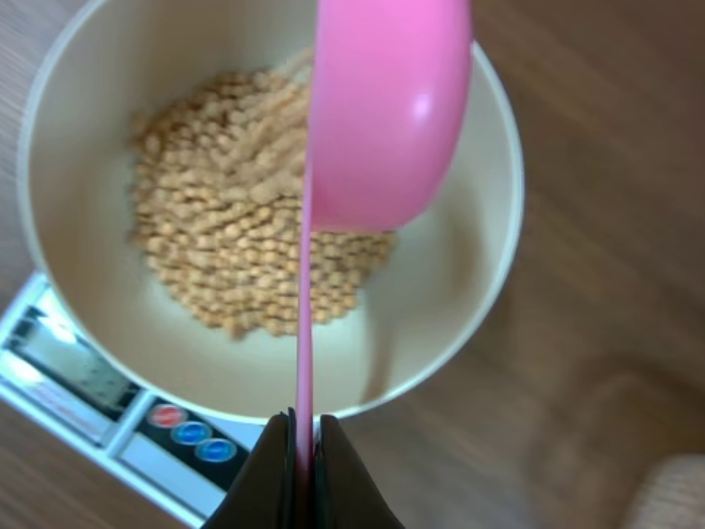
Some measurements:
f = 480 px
the surface at (680, 472) distance to camera: 27 cm
depth to the surface at (486, 431): 27 cm
the surface at (370, 365) distance from lens: 18 cm
farther from viewpoint the surface at (273, 71) vs the surface at (212, 379): the surface at (273, 71)
camera range to the surface at (144, 135): 20 cm
the surface at (486, 431) distance from the surface at (680, 472): 10 cm
the surface at (376, 354) depth value: 18 cm
the surface at (144, 135) / the surface at (212, 379) distance: 11 cm
